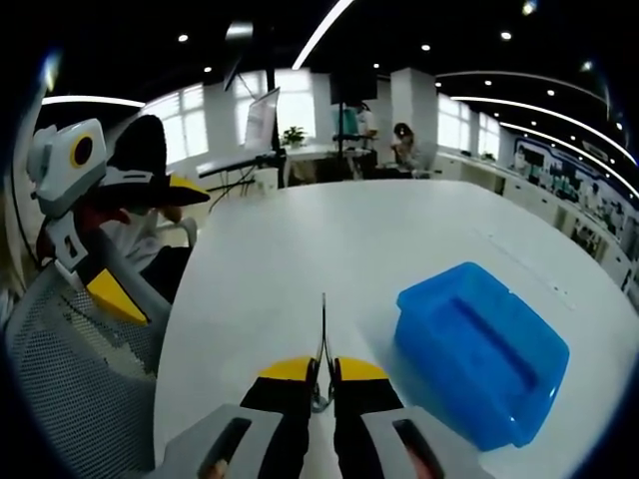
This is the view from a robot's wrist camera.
Need to know the nearer one: the point at (x=244, y=317) or the point at (x=464, y=148). Reply in plain English. Pretty sure it's the point at (x=244, y=317).
Which has the lower depth value, the point at (x=393, y=299) or the point at (x=388, y=218)? Reply in plain English. The point at (x=393, y=299) is nearer.
If you measured straight from the point at (x=393, y=299) to the point at (x=388, y=218) with a ruler, what would you get in meters? Reply in plain English. Just about 0.241 meters.
Does the point at (x=497, y=213) lie beyond 0.3 meters of the camera? Yes.
What's the distance from my viewpoint to the point at (x=328, y=291) in meters? Reply in plain English. Depth: 0.246 meters.
Say the depth of the point at (x=208, y=314). Use meters. Reply in plain English. About 0.214 meters.
How much distance lies between the point at (x=208, y=314) and the point at (x=244, y=317), point to point in meters? Reply in plain English. 0.047 meters
